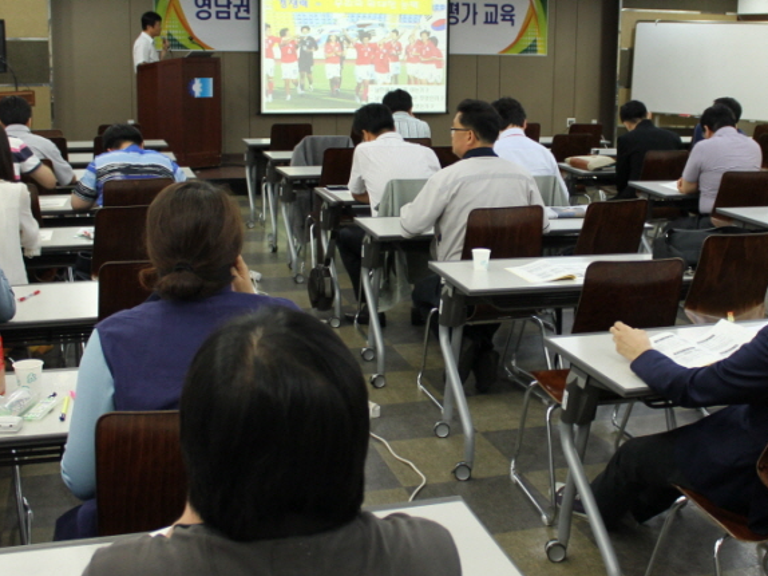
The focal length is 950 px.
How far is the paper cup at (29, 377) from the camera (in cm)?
250.4
